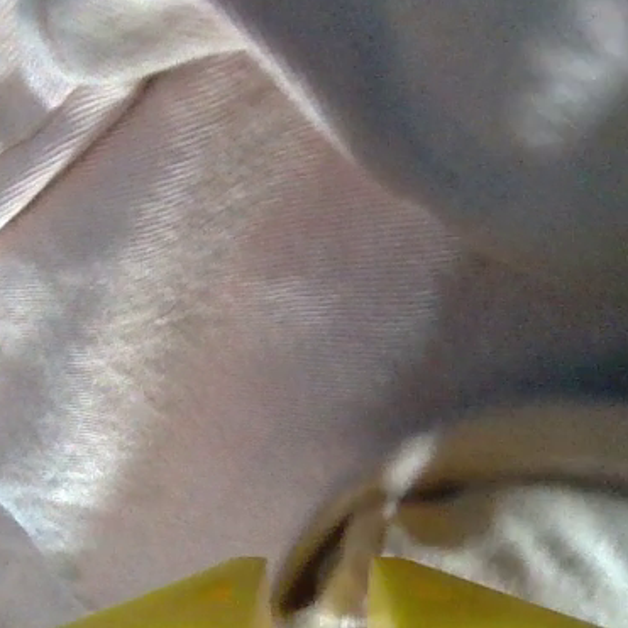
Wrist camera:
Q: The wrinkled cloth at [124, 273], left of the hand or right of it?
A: left
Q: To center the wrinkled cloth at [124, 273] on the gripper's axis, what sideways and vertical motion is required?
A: 33 millimeters to the left and 32 millimeters up
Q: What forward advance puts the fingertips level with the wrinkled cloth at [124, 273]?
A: 40 millimeters
